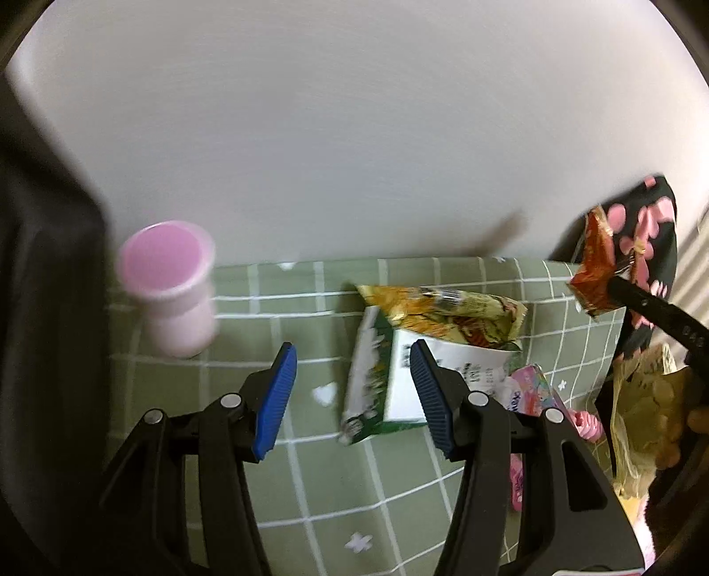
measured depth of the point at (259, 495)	11 centimetres.
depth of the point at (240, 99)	10 centimetres.
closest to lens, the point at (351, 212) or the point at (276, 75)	The point at (276, 75).
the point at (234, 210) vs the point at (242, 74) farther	The point at (234, 210).
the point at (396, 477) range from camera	14 centimetres.
